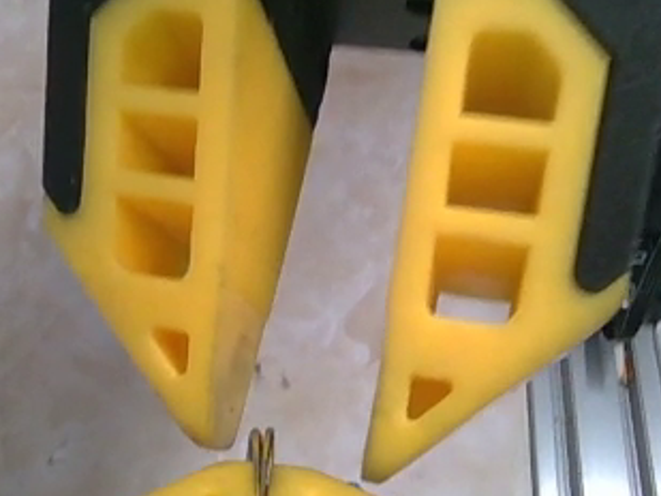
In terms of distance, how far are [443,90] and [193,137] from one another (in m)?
0.03

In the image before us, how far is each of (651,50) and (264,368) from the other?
1.113 ft

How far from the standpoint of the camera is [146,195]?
10.6 cm

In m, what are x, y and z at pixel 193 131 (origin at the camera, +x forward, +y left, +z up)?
(0.107, 0.018, 0.015)

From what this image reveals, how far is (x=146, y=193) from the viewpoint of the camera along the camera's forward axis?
10.6cm

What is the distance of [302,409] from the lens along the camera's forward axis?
0.40m

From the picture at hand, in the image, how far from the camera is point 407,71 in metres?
0.55

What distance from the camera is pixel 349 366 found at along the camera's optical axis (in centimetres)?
41.6

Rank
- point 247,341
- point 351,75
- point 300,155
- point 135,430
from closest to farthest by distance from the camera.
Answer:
point 247,341
point 300,155
point 135,430
point 351,75

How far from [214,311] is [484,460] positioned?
0.994ft

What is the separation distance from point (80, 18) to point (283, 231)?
50mm

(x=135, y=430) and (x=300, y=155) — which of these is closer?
(x=300, y=155)

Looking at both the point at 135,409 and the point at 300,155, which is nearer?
the point at 300,155

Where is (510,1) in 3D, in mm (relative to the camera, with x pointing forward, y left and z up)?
(96, -20, 28)

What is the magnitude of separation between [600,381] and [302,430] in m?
0.14

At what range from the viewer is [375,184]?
488mm

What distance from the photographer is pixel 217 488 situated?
8.5 cm

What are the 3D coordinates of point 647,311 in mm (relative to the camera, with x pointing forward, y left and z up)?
(421, -151, -30)

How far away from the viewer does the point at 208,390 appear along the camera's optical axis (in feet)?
0.35

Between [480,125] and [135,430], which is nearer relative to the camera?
[480,125]

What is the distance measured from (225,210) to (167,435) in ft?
1.03

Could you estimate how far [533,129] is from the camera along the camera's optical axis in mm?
96

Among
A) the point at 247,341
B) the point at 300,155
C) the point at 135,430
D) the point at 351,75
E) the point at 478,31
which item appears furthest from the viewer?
the point at 351,75
